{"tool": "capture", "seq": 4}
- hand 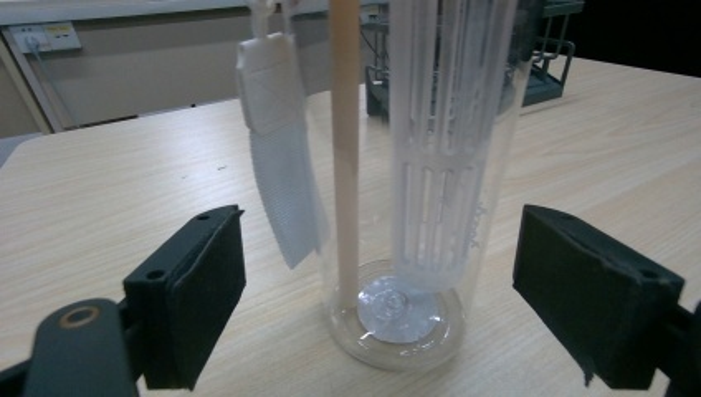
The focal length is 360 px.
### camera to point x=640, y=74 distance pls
53.7cm

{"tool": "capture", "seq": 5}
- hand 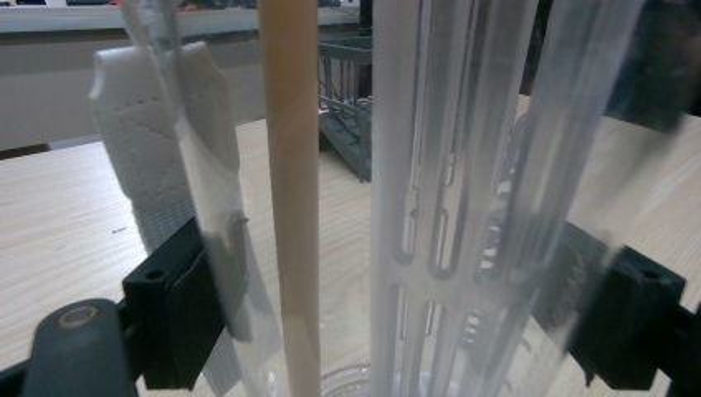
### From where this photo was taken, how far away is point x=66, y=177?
31.1cm

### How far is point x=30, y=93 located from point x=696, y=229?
166.1cm

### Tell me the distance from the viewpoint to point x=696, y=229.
25.1cm

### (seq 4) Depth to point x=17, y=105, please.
128.6cm

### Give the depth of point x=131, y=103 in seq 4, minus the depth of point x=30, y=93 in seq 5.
25.2cm

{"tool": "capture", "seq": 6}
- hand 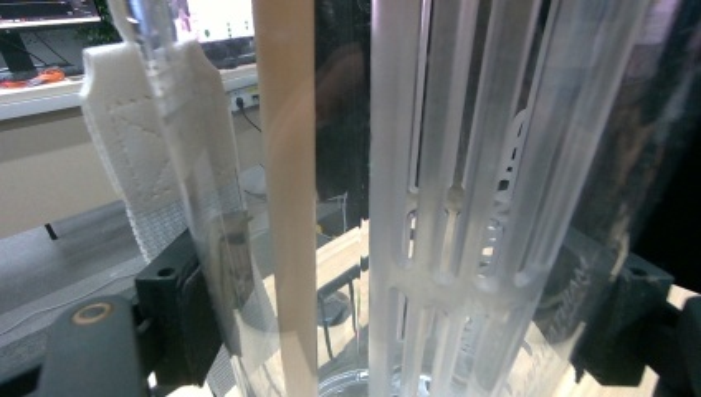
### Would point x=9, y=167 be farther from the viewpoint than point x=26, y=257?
no

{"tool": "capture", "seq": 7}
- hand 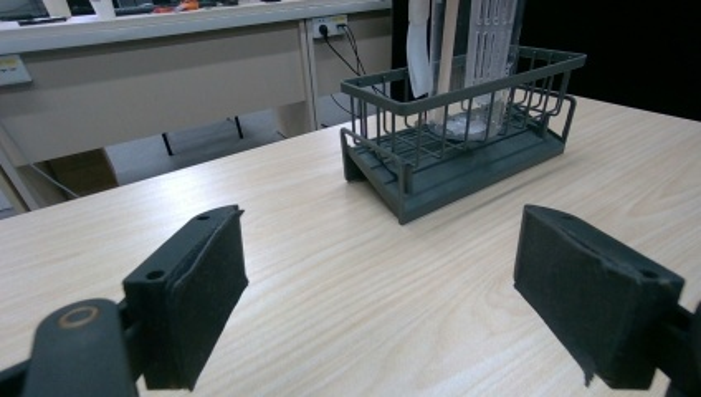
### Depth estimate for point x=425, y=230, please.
30.4cm

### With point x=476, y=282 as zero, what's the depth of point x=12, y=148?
99.1cm

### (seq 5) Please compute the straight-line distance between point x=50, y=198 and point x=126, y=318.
29.3cm

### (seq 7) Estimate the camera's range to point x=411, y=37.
32.6cm

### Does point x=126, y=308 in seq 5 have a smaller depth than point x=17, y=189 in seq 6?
yes

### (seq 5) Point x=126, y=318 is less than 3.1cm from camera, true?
no

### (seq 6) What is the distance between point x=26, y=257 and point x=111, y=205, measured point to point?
45.8cm

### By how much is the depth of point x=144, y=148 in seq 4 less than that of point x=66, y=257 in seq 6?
121.5cm

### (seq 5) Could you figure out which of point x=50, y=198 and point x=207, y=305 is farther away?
point x=50, y=198

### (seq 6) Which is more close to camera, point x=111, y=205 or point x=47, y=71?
point x=47, y=71

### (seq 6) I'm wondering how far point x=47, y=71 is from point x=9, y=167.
34.6cm

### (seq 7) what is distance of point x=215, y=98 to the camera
151.4cm

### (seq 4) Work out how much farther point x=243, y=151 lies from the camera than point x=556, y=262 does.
27.5cm

